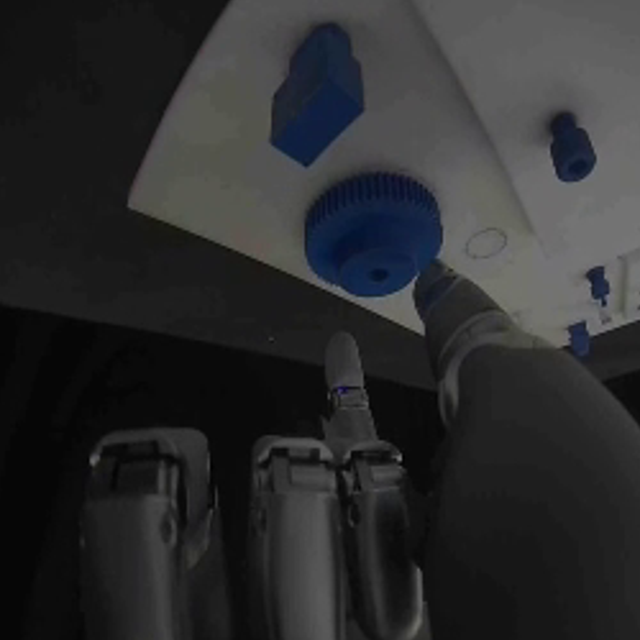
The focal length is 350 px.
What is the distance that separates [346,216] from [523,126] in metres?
0.068

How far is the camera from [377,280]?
0.506ft

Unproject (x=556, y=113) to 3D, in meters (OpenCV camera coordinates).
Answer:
(0.068, -0.056, 0.084)

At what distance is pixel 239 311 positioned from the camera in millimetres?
225

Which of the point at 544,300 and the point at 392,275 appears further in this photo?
the point at 544,300

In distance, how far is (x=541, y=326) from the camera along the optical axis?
0.871 ft

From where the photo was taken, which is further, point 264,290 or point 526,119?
point 264,290

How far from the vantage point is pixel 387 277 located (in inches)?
5.97

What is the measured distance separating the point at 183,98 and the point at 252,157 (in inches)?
1.17

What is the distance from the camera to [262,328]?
24.9 centimetres

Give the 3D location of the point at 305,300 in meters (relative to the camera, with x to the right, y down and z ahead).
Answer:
(-0.009, -0.010, 0.222)

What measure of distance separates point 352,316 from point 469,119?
0.483 feet

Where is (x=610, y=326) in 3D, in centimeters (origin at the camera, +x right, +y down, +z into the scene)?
(30.3, -0.8, 27.5)

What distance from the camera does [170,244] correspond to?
165 millimetres

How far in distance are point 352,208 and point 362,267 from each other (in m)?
0.023

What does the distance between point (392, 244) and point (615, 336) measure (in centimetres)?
37.1

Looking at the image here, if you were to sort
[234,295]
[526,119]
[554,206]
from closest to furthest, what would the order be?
[526,119], [554,206], [234,295]

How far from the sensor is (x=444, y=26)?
0.069m

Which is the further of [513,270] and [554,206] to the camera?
[513,270]

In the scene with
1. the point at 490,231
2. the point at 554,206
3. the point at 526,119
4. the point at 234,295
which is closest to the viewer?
the point at 526,119

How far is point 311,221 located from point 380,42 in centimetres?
6.4

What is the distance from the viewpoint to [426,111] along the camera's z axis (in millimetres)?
106

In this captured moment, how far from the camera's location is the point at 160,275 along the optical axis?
0.599 ft
